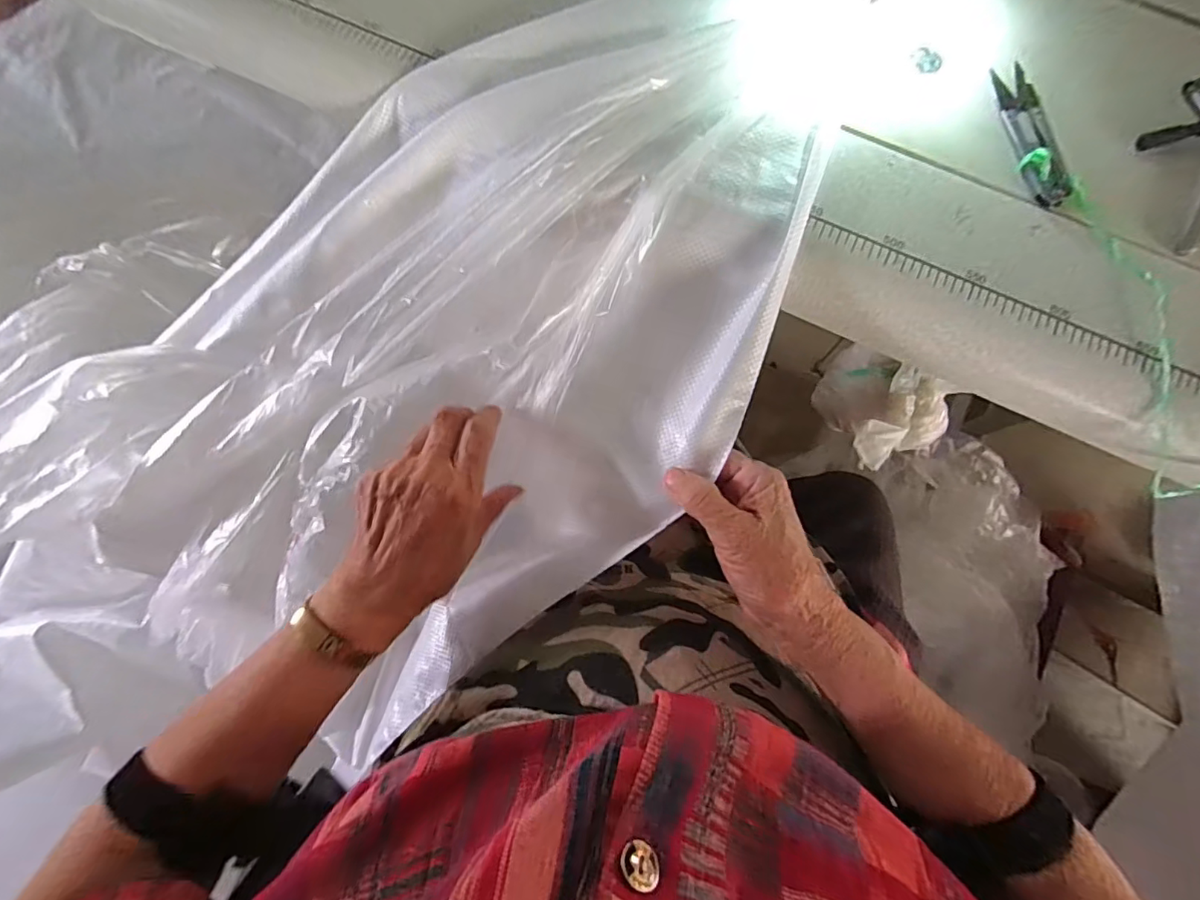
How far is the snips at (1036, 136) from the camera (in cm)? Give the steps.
Edge pixels: (994, 70), (1050, 209)
True size ≈ 9.0 cm
Size in the image = √((1050 - 994)² + (209 - 70)²) = 150 px
Focal length ≈ 520 px
Distance from the camera = focal length × true size / size in the image = 520 × 9.0 / 150 = 31.2 cm
